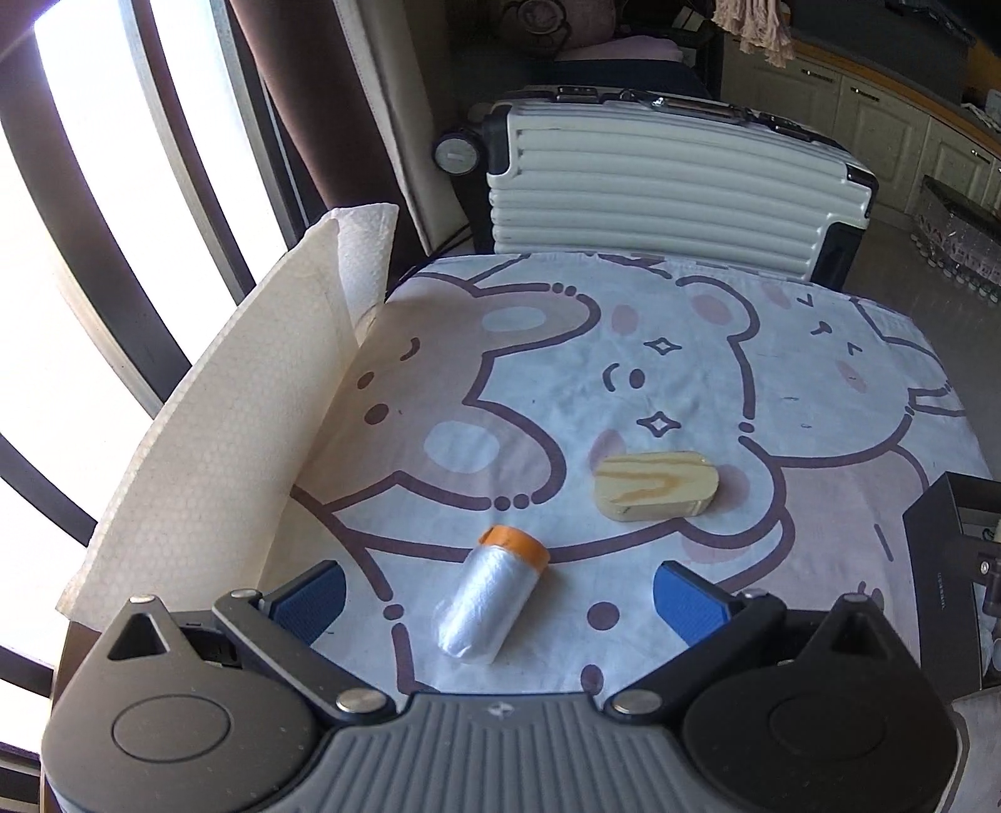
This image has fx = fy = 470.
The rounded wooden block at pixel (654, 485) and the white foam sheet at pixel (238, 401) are thirty centimetres apart.
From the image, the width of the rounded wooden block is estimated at five centimetres.
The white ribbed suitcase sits forty-four centimetres from the camera.
